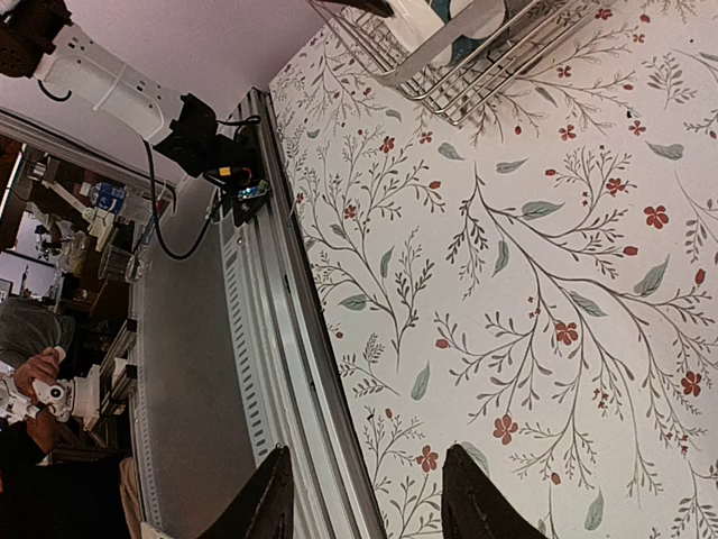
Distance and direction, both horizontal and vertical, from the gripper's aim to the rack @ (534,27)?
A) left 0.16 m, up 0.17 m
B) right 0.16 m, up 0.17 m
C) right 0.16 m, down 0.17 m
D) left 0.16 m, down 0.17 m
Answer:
B
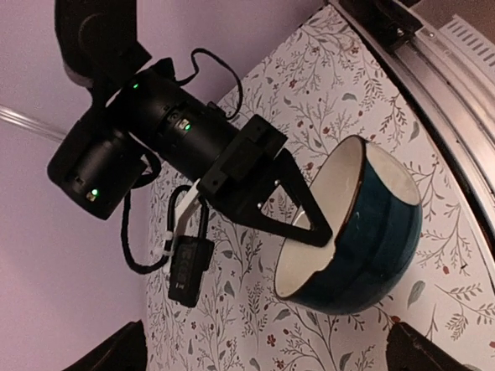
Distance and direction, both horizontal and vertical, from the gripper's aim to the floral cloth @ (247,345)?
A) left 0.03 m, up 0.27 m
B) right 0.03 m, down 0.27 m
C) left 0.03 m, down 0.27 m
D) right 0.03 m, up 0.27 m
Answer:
C
